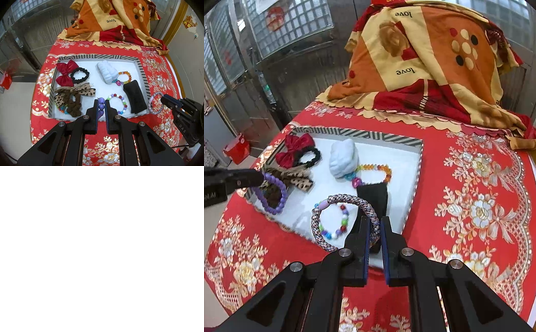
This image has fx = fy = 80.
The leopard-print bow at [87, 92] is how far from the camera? 243mm
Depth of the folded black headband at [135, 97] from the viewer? 231mm
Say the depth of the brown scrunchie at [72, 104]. 208mm
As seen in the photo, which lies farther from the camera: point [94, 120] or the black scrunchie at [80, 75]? the black scrunchie at [80, 75]
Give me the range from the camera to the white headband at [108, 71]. 251mm
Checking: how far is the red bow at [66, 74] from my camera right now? 260mm
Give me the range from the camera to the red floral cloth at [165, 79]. 317mm
